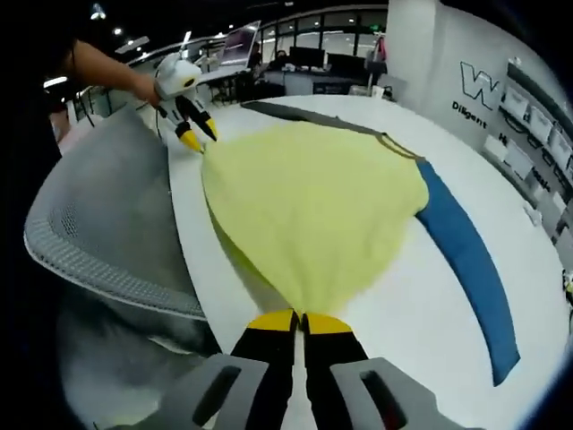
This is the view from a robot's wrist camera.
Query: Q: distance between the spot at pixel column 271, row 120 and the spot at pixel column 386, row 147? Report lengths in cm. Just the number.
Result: 29.2
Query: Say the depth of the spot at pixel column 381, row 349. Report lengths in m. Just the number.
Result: 0.125
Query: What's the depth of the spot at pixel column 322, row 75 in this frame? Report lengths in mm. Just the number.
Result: 1798
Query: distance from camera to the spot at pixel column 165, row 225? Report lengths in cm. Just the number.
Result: 19.4
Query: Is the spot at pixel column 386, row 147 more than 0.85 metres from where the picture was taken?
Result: No.
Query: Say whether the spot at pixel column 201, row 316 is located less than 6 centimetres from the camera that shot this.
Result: No.
